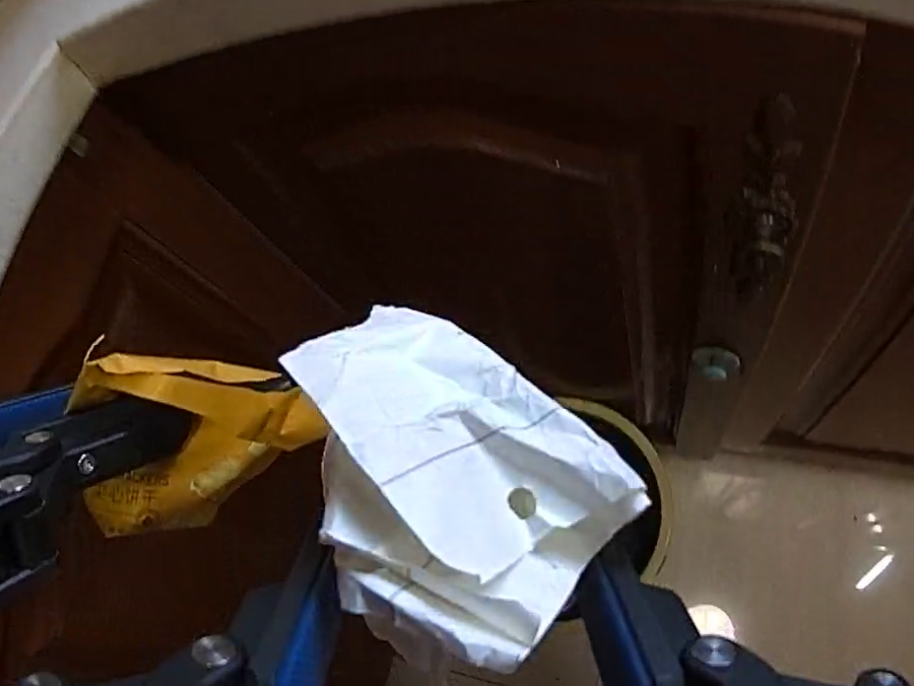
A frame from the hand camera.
> the depth at the yellow wrapper near [223, 453]? I need it in inches.
The distance between the lens and the yellow wrapper near [223, 453] is 6.0 inches.
> Report the depth value at the crumpled white paper bag near [469, 488]. I need it in inches.
The distance from the camera to the crumpled white paper bag near [469, 488] comes out to 3.8 inches.
> I'm about to grab the crumpled white paper bag near [469, 488]. How wide is it? I need it in inches.
The real-world width of the crumpled white paper bag near [469, 488] is close to 2.4 inches.
> What's the distance between the yellow wrapper near [223, 453] and the crumpled white paper bag near [469, 488]? I need it in inches.
The direct distance between the yellow wrapper near [223, 453] and the crumpled white paper bag near [469, 488] works out to 3.4 inches.
